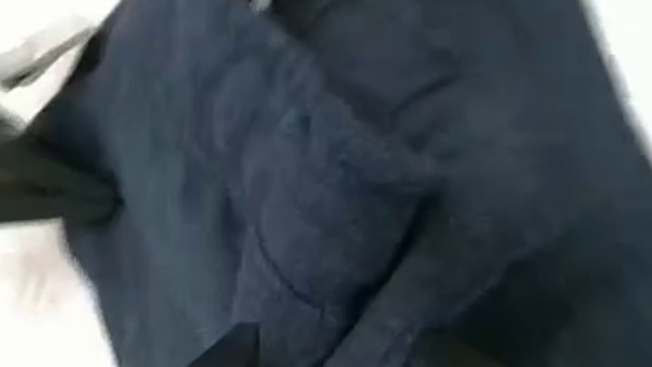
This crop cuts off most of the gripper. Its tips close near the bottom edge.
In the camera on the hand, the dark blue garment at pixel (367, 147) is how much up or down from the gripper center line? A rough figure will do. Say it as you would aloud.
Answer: Three centimetres up
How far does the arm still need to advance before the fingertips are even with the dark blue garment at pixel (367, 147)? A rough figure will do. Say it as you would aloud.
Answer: Three centimetres
